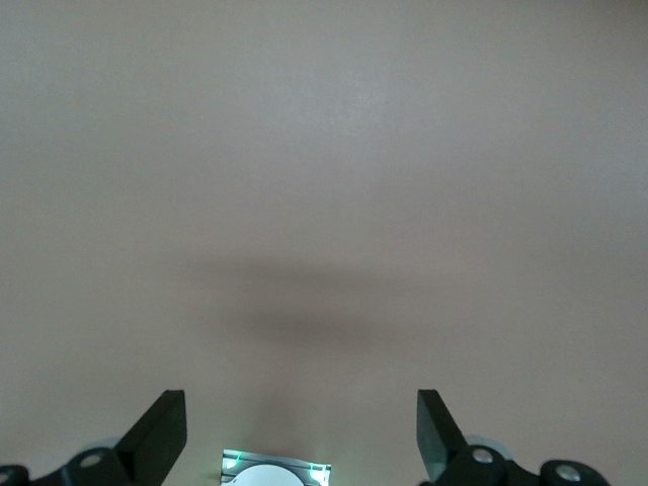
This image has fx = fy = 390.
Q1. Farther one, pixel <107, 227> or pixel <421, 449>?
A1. Pixel <107, 227>.

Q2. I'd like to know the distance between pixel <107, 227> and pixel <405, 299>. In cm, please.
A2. 49.1 centimetres.

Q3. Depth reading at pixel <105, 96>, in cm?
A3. 58.5 centimetres.

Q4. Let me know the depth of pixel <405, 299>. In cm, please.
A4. 63.6 centimetres.

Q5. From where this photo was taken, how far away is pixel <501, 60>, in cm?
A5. 56.4 centimetres.

